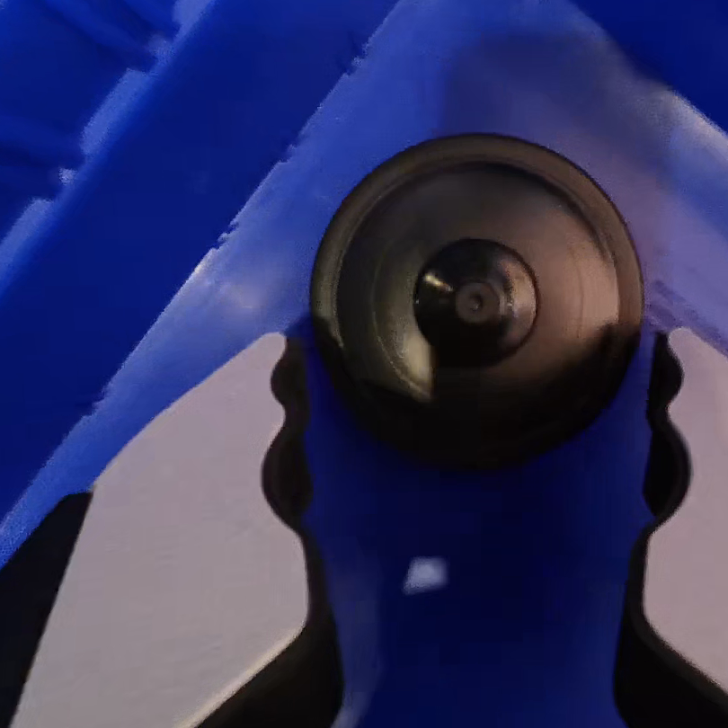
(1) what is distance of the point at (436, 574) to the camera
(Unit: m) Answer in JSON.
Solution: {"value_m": 0.159}
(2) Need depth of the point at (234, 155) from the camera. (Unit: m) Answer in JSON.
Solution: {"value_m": 0.145}
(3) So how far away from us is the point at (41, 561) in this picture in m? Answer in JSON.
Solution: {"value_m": 0.088}
